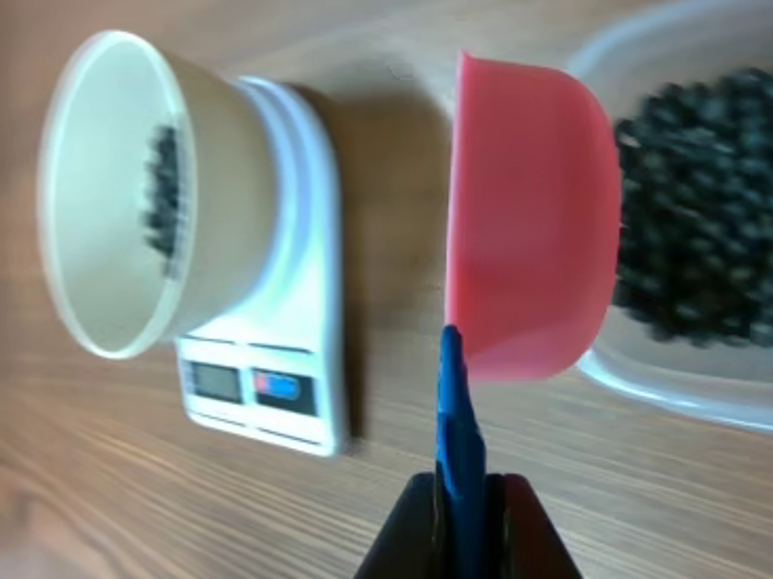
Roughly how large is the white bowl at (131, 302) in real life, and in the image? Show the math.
Real size: about 13.6 cm
Edges: (159, 51), (159, 340)
Size in pixels = 340 - 51 = 289 px
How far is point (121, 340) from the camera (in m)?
0.371
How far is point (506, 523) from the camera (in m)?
0.076
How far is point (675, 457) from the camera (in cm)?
27.2
